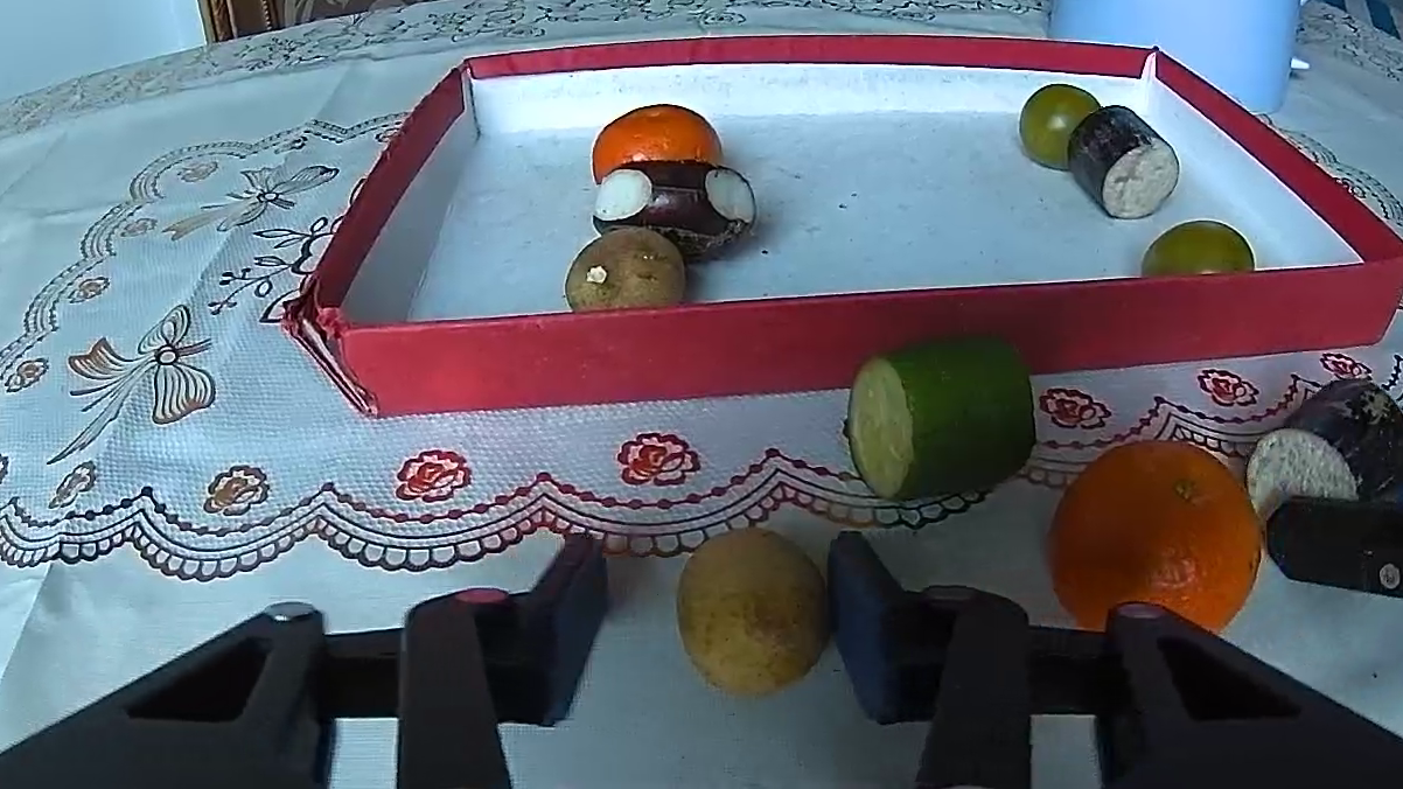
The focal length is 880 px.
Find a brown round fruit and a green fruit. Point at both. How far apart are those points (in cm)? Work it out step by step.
Brown round fruit: at (629, 266), depth ≈ 22.2 cm
Green fruit: at (1058, 107), depth ≈ 30.0 cm
Gap across the image ≈ 16.4 cm
Depth gap = 30.0 - 22.2 = 7.8 cm
Total distance = sqrt(gap across the image^2 + depth gap^2) = sqrt(16.4^2 + 7.8^2) = 18.2 cm
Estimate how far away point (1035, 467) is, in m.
0.194
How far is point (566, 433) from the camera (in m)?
0.209
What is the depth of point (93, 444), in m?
0.199
